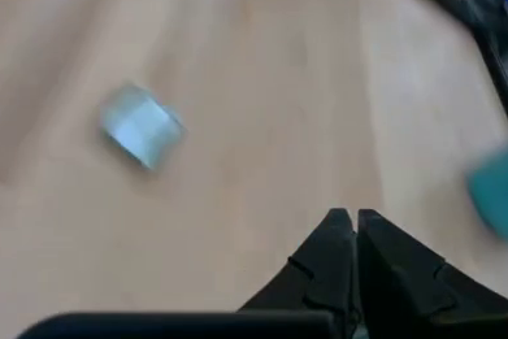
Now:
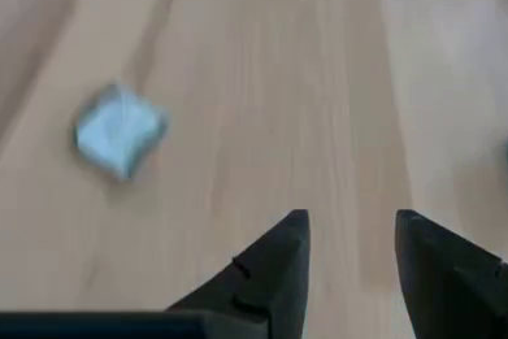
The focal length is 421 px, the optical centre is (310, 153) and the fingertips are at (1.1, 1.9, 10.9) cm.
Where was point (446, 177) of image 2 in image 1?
[415, 197]
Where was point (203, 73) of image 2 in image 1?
[210, 83]
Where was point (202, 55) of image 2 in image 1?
[209, 67]
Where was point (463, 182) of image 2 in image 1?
[430, 203]
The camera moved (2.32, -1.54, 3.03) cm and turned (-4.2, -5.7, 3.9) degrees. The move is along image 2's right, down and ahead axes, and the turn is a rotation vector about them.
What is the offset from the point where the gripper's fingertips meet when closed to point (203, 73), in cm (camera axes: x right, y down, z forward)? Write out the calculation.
Same point in image 1: (210, 83)
Lens distortion: small
Corrected for the turn = (210, 83) rotated by (4.2, 5.7, -3.9) degrees = (247, 58)
Disparity in x = 247 - 203 = 44 px
Pixels from centre = 247 - 310 = -63 px
Depth = (focal length * move right - pixels from centre * move ahead) / disparity = (421 * 2.32 - (-63) * 3.03) / 44 = (976.72 - (-190.89)) / 44 = 1167.61 / 44 = 26.5 cm
Right of the camera = (x - centre x) * depth / focal length = (203 - 310) * 26.5 / 421 = -6.7 cm
Down from the camera = (y - centre y) * depth / focal length = (73 - 153) * 26.5 / 421 = -5.0 cm
Offset = (right, down, depth) - fingertips = (-6.7, -5.0, 26.5) - (1.1, 1.9, 10.9) = (-7.8, -6.9, 15.6) cm
Between the fingers? no
